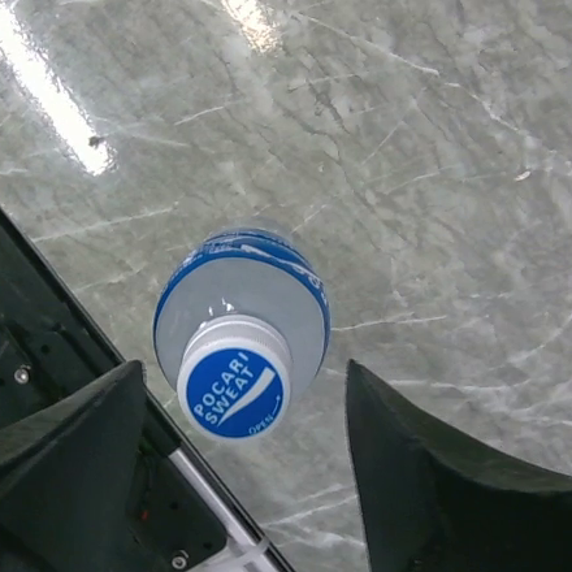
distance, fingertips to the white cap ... 2.1cm.
